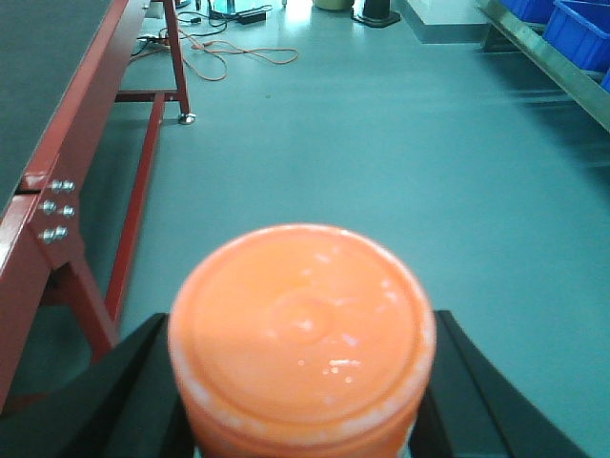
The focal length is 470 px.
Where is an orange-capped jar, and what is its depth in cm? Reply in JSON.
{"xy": [302, 304], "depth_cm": 9.6}
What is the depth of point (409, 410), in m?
0.08
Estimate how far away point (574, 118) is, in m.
2.18
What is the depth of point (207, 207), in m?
1.67
